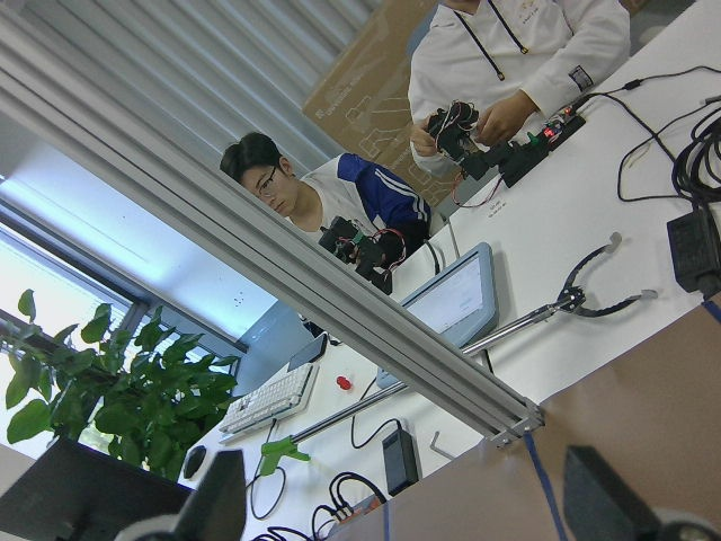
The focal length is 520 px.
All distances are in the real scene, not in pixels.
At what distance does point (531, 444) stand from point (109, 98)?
542 mm

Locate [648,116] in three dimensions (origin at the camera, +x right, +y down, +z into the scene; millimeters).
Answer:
(491, -265, 899)

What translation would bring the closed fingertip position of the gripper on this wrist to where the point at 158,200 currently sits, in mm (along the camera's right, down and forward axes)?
(-185, -118, 285)

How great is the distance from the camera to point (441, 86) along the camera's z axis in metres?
1.40

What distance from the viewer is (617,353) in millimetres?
672

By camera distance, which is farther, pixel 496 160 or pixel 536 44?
pixel 536 44

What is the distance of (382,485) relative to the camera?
0.87 m

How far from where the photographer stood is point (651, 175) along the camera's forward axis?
2.662 ft

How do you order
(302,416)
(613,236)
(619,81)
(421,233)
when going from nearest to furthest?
(613,236) → (619,81) → (302,416) → (421,233)

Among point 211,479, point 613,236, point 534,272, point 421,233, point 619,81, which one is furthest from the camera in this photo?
point 421,233

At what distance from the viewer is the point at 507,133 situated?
1197 mm

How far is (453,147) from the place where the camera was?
1.12m

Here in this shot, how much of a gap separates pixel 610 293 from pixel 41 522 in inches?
45.95

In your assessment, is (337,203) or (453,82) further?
(337,203)

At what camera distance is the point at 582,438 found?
552mm

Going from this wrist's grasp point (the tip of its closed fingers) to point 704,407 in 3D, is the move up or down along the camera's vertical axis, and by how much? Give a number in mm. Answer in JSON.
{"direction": "down", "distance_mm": 67}

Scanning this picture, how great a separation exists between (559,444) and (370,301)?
0.27 m

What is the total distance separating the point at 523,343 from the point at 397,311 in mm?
369

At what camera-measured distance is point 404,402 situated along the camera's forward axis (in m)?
0.96

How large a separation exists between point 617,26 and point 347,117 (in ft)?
5.89

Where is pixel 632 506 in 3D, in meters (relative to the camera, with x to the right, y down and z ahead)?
(0.058, 0.050, 0.111)

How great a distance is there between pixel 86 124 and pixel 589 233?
2.388ft

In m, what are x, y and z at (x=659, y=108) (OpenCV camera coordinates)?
(0.505, -0.276, 0.889)

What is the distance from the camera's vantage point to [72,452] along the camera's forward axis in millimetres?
909

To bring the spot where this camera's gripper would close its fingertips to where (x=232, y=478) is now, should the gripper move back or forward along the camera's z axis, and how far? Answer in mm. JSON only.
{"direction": "back", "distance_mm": 29}

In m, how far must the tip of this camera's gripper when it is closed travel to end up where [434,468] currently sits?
0.70
